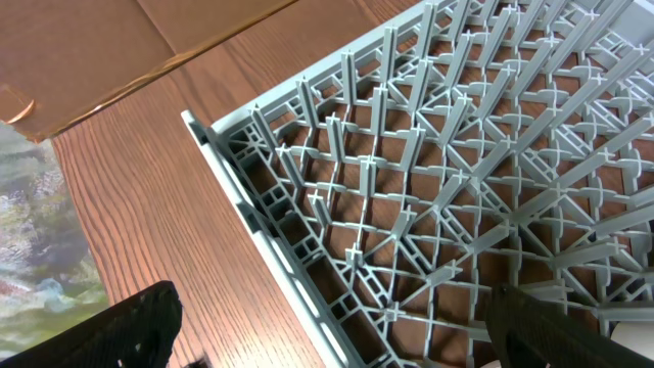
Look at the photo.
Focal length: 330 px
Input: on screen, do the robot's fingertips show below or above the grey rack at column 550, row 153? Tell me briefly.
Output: In the image, the robot's fingertips are below the grey rack at column 550, row 153.
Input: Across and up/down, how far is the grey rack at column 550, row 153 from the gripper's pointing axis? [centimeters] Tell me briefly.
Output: Move the gripper 23.4 cm right and 5.2 cm down.
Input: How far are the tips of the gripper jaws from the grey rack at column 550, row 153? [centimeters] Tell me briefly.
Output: Estimated at 35.3 cm.
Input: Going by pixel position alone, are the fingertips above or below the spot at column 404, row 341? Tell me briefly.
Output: The fingertips appear above the spot at column 404, row 341 in the image.
